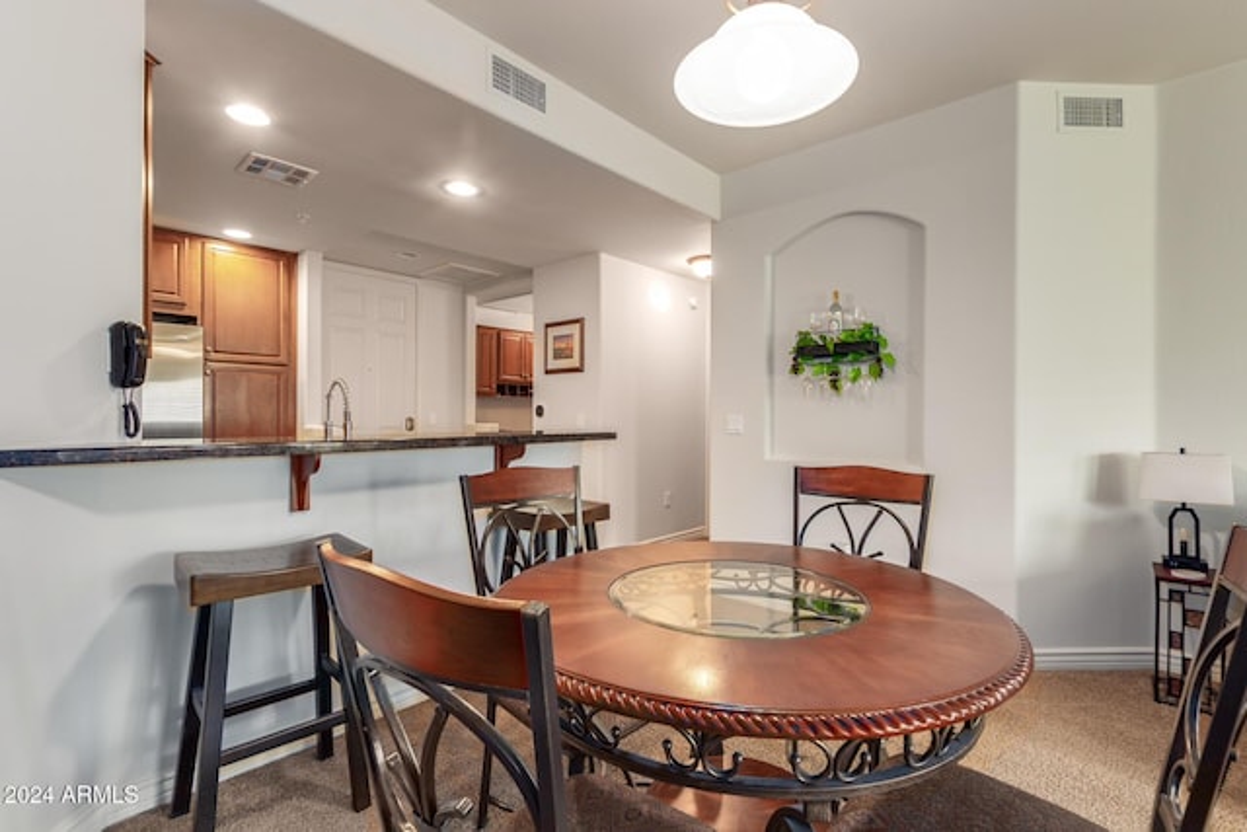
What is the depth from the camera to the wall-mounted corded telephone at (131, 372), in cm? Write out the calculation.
Opposite edges: (128, 321), (128, 439)
True size across the view: about 31.8 cm
Apparent size = 439 - 321 = 118 px
Focal length: about 590 px
Distance = focal length * true size / apparent size = 590 * 31.8 / 118 = 159.0 cm
